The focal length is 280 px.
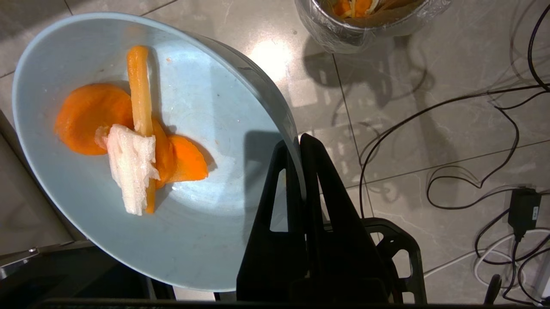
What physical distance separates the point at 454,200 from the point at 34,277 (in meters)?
0.927

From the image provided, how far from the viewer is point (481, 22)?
0.627 m

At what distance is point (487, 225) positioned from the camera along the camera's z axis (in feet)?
2.643

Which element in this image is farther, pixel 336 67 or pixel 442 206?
pixel 442 206

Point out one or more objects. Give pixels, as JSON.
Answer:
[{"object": "dish", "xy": [206, 107]}]

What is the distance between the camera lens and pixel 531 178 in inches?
29.25

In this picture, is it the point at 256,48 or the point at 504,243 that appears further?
the point at 504,243

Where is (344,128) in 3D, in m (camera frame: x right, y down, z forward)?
(0.181, -0.070, 0.741)

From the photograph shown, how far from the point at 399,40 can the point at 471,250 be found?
67.0cm

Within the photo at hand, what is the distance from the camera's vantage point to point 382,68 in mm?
682

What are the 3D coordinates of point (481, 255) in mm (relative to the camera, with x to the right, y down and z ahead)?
(632, 311, 845)

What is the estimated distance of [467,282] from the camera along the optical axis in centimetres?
88.4

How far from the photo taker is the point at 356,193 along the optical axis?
810mm

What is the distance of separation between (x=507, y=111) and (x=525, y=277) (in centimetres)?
54.9

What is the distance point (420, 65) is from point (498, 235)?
569mm

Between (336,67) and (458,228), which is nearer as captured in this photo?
(336,67)

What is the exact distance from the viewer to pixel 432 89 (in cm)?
68.8

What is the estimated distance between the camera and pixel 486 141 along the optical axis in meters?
0.721
